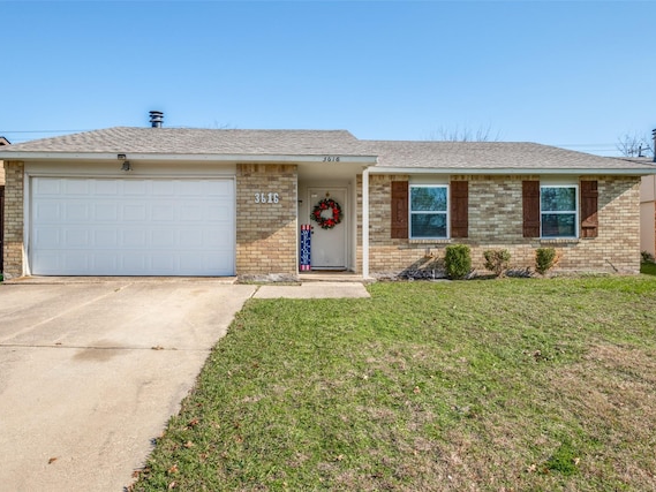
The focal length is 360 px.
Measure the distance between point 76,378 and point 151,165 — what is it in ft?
18.7

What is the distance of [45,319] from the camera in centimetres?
488

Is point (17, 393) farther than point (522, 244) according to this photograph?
No

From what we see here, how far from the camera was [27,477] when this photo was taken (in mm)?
2020

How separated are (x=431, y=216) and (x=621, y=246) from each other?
5.12 metres

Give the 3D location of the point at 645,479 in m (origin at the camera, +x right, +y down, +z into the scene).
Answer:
(1.80, 1.33, 2.11)

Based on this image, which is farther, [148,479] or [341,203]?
[341,203]

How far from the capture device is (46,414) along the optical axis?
8.75 feet

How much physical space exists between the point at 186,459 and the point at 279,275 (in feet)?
19.3

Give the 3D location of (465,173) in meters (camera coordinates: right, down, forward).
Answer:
(3.42, -1.82, 9.16)

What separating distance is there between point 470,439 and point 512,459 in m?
0.26

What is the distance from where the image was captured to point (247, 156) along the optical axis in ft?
24.7

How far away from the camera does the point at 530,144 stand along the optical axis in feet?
41.1

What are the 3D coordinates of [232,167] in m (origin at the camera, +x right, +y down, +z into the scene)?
(-2.11, -1.73, 7.94)

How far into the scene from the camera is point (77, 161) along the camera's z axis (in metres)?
7.68

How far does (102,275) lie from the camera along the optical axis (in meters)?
7.84

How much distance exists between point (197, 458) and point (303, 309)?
3384 mm

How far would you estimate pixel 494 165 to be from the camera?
9.28m

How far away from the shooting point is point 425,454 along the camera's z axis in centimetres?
228

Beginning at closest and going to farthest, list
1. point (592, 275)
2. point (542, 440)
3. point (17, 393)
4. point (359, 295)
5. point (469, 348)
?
point (542, 440), point (17, 393), point (469, 348), point (359, 295), point (592, 275)

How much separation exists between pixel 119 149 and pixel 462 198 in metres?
8.05

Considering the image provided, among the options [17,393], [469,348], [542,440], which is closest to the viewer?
[542,440]
